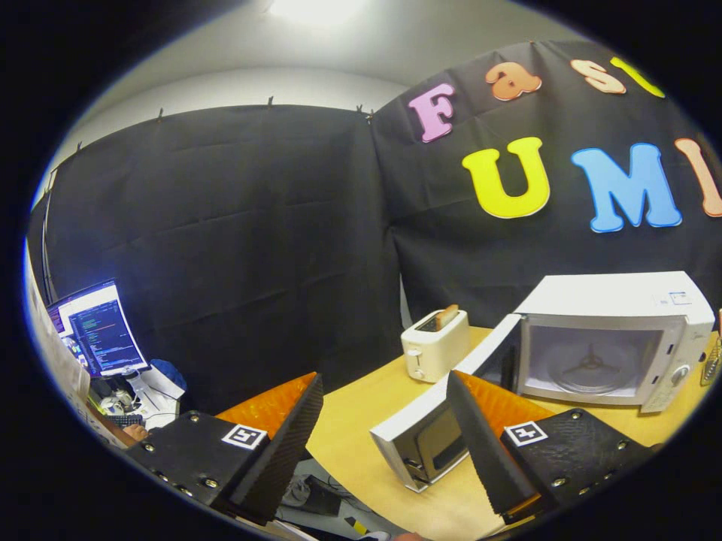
camera to the spot at pixel (566, 300) distance pls
Measure in inches. Round it. Leave out the unit.
13
Could you tell me how far apart the spot at pixel (566, 300) and the spot at pixel (389, 147) really are? Measure in inches. Round it. Leave out the unit.
45
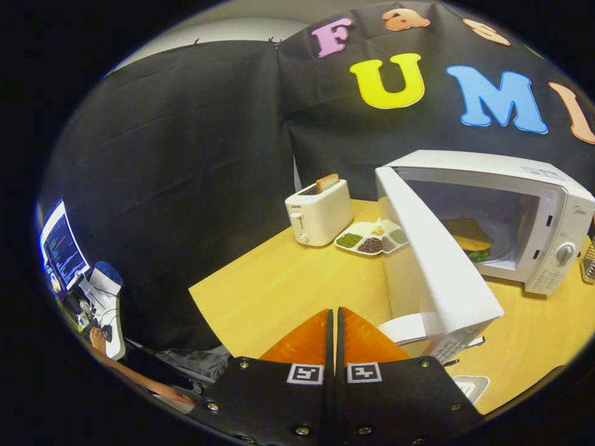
camera to the spot at pixel (265, 104) distance pls
Measure in inches. Round it. Leave out the unit.
35
Could you tell me how far apart the spot at pixel (287, 234) and the spot at pixel (346, 215) really are? Measure in inches. Round it. Leave out the unit.
9
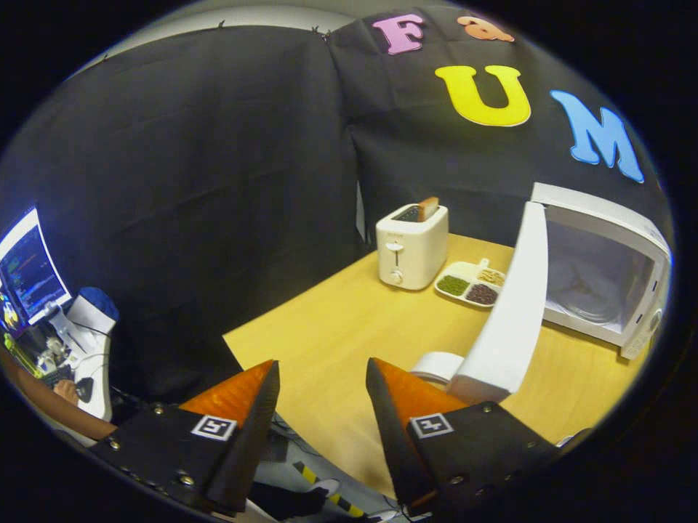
camera to the spot at pixel (245, 206) distance pls
Measure in inches. Round it. Leave out the unit.
28
Could you tell me how far apart the spot at pixel (397, 232) and the spot at pixel (488, 290) really are? Measure in inches. Round it. Leave out the unit.
10
